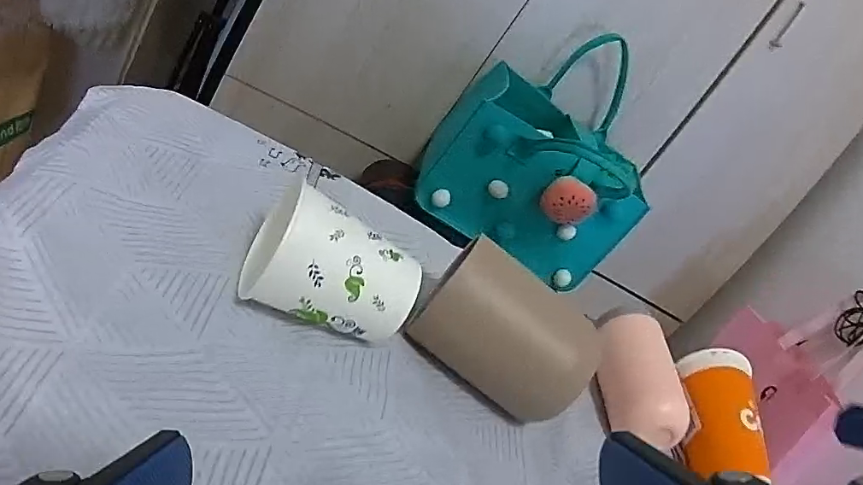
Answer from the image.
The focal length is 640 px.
[request] With the orange cup at [724, 415] as the goal, is the required motion of the teal bag at [531, 197] to the left or to the right in the image?
[reply] right
[request] So the gripper opens to 40 mm. Is the tan cup at [506, 342] too wide for it?
[reply] yes
[request] Answer right or left: where is the tan cup at [506, 342] relative to the pink cup at [642, 376] in the photo?
[reply] left
[request] The wardrobe at [724, 18] doesn't move. Which way, right or left, does the tan cup at [506, 342] need to travel in the image to reach it?
[reply] right
[request] Can you tell me if the pale quilted table cover at [83, 317] is right or left of the teal bag at [531, 197] in this shot?
[reply] left
